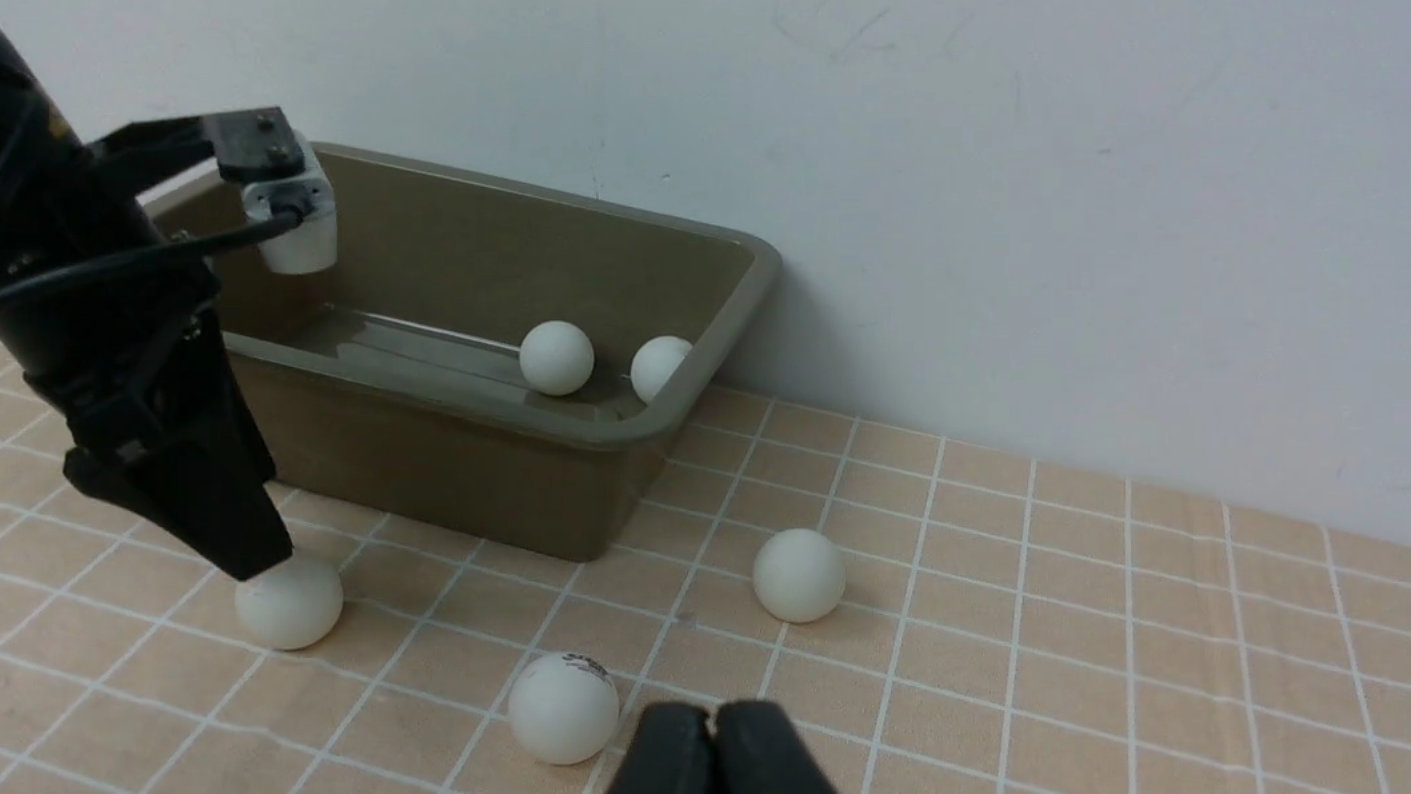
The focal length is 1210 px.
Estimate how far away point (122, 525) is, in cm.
54.3
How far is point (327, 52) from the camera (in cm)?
67.3
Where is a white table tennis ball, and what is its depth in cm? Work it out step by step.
Pixel: (560, 711)
Endpoints: (508, 708), (619, 708)
Span in the image = 619 − 508 = 111 px
True span ≈ 4.0 cm
Distance = focal length × true span ÷ span in the image = 1210 × 4.0 ÷ 111 = 43.6 cm
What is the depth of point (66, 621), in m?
0.49
